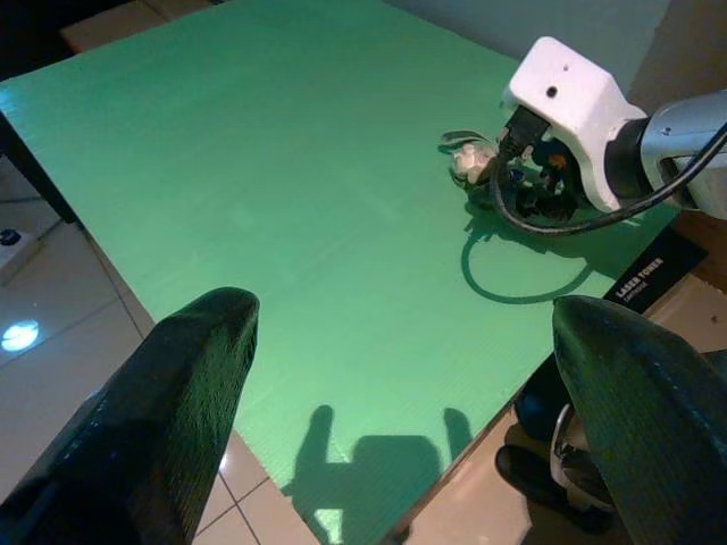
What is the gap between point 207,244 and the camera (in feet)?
1.192

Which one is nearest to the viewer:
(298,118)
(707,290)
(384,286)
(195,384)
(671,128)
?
(195,384)

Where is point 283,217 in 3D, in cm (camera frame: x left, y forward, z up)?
(7.0, 38.0, 4.9)

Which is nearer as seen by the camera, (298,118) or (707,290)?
(298,118)

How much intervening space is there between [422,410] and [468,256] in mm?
129

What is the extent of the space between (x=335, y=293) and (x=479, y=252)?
116 millimetres

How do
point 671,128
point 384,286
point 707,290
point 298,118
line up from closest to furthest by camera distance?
point 671,128, point 384,286, point 298,118, point 707,290

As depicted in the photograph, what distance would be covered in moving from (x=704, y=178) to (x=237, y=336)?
0.811 feet

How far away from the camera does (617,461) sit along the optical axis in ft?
0.251

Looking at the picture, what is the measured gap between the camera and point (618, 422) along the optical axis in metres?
0.076

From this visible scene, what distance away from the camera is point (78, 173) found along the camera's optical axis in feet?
1.356

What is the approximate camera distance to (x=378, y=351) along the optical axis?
307 millimetres

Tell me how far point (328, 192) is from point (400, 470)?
0.765 feet

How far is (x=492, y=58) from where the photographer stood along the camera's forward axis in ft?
1.715

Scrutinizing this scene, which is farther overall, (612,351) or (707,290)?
(707,290)

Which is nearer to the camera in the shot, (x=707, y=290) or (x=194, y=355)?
(x=194, y=355)

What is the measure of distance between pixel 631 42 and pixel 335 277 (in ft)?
1.187

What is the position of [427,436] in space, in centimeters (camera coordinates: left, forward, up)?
(-3.5, 27.4, -9.5)

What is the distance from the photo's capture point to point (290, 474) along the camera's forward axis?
0.262 m

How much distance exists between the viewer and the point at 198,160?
16.66 inches

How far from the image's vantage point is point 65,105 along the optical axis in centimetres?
47.8

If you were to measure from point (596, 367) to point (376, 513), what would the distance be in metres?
0.204

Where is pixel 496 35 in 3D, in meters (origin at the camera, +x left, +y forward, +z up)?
(-0.150, 0.535, 0.283)
